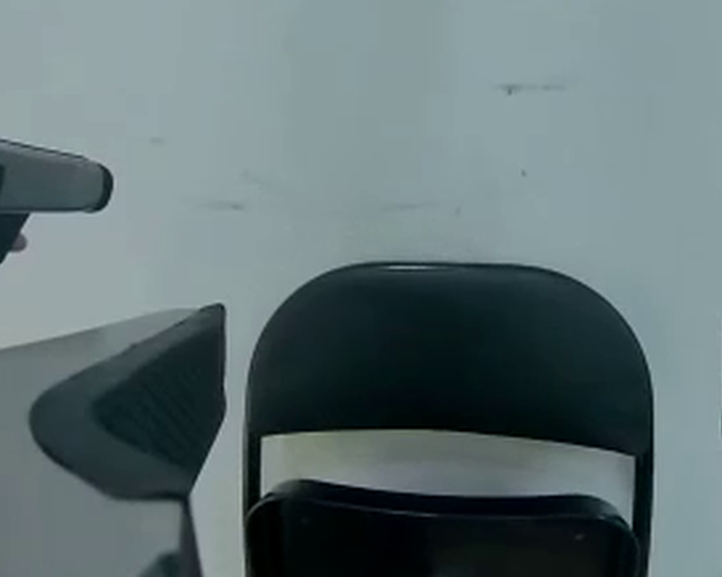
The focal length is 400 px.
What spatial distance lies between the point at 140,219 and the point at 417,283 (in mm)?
408

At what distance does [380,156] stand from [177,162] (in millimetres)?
289

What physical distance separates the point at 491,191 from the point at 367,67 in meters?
0.210

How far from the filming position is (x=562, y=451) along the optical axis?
18.03 inches

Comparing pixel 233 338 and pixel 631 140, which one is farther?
pixel 233 338

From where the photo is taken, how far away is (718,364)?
1.327 feet

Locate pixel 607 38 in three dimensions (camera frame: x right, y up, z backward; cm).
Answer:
(27.9, 27.2, -33.0)

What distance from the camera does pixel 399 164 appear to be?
444 mm

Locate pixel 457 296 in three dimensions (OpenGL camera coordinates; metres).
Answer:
(0.101, -0.011, -0.432)

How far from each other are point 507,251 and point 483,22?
0.274m

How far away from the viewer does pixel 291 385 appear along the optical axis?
0.488 metres

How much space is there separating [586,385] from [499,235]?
0.189 meters

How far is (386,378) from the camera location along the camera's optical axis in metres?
0.464

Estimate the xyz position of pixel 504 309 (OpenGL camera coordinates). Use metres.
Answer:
(0.148, -0.028, -0.416)

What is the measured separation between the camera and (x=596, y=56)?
341mm

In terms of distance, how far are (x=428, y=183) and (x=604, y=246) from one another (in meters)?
0.219

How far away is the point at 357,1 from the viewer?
40.3 centimetres

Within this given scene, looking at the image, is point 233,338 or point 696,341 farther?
point 233,338

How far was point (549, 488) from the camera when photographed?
0.483 m

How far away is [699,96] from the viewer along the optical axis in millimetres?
317
